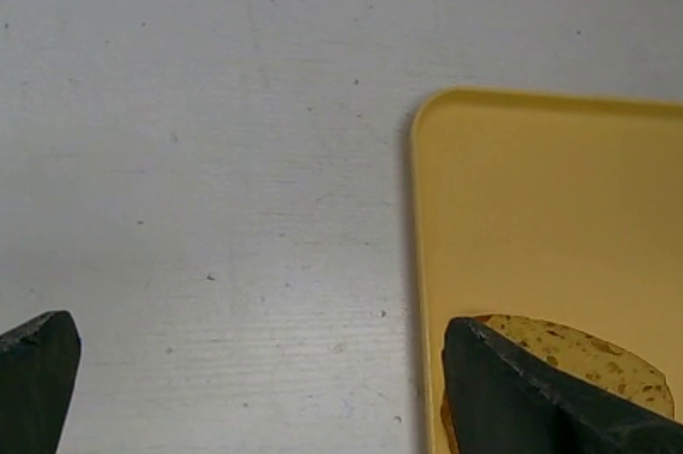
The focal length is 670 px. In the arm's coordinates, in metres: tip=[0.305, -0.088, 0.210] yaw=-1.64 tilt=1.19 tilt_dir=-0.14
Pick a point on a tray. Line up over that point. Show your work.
Tray: at (601, 198)
Where the gripper would land: (201, 403)
Error right in the picture: about 0.231 m
Error up in the picture: about 0.122 m
Picture right, in the arm's axes = (cos(yaw), sin(yaw)) = (cos(-1.64), sin(-1.64)) = (-0.069, -0.998)
Picture up, in the arm's axes = (-sin(yaw), cos(yaw)) = (0.998, -0.069)
Move = error right * picture right + error up * picture up = 0.231 * (-0.069, -0.998) + 0.122 * (0.998, -0.069) = (0.106, -0.239) m
New position = tip + move = (0.305, -0.088) + (0.106, -0.239) = (0.411, -0.327) m
Distance to move = sqrt(0.106^2 + (-0.239)^2) = 0.261 m
Lined up already (within 0.02 m)? 0.261 >= 0.02, so no
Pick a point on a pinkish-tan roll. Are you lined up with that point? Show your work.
Pinkish-tan roll: at (584, 355)
Where the gripper would land: (201, 403)
Error right in the picture: about 0.194 m
Error up in the picture: about 0.024 m
Picture right, in the arm's axes = (cos(yaw), sin(yaw)) = (cos(-1.64), sin(-1.64)) = (-0.069, -0.998)
Picture up, in the arm's axes = (-sin(yaw), cos(yaw)) = (0.998, -0.069)
Move = error right * picture right + error up * picture up = 0.194 * (-0.069, -0.998) + 0.024 * (0.998, -0.069) = (0.011, -0.195) m
New position = tip + move = (0.305, -0.088) + (0.011, -0.195) = (0.316, -0.283) m
Distance to move = sqrt(0.011^2 + (-0.195)^2) = 0.195 m
Lined up (within 0.02 m)? 0.195 >= 0.02, so no
